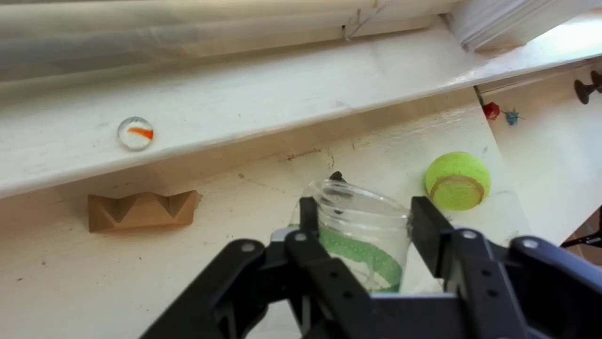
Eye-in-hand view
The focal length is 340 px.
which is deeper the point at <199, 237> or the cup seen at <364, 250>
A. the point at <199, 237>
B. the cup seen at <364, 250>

A

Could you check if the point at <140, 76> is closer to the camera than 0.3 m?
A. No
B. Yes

B

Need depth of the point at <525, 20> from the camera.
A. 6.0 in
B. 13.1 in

B

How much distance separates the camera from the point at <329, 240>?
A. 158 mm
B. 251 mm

A

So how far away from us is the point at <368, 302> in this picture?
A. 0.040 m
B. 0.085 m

B

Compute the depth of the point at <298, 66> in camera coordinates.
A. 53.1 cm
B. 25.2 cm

B

